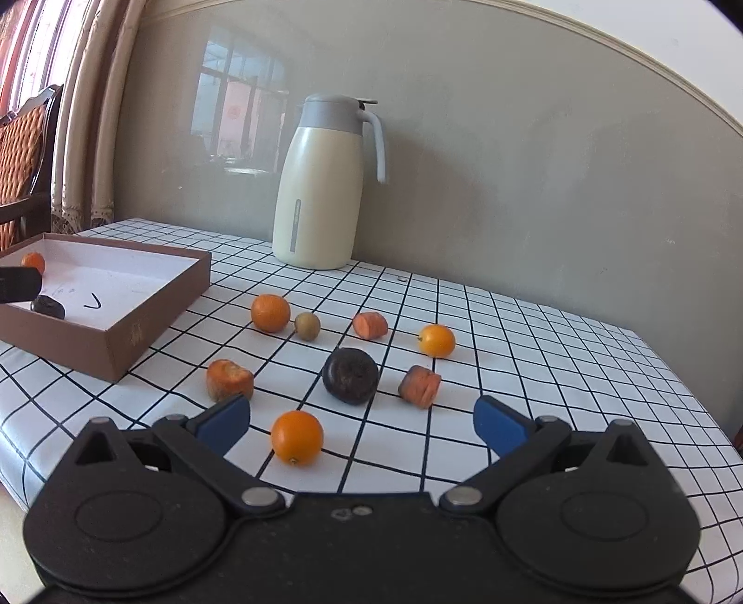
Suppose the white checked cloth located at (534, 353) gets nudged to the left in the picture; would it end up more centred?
Yes
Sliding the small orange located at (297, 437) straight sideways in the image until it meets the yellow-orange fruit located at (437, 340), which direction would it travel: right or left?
Right
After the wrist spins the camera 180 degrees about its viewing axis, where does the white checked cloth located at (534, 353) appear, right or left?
Left
